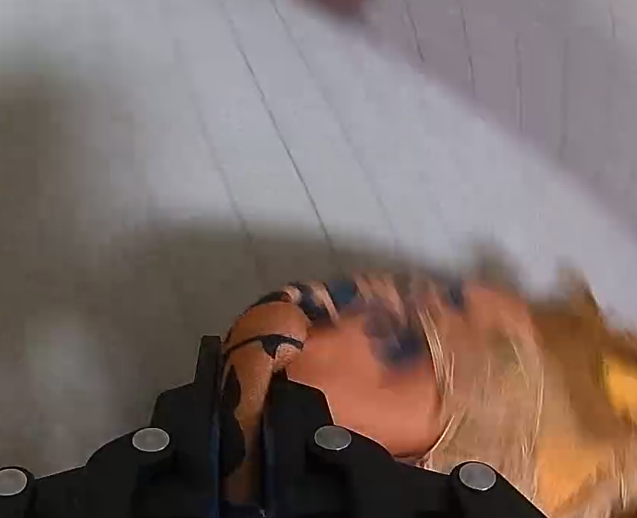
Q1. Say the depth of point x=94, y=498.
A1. Roughly 6.2 centimeters from the viewpoint.

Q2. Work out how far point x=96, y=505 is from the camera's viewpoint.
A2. Maybe 6.0 centimeters.

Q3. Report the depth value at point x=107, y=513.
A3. Depth: 5.9 centimeters.

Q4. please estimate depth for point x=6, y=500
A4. Roughly 5.7 centimeters from the viewpoint.

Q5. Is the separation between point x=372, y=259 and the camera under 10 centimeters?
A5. nope

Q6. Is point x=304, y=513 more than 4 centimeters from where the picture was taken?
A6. yep

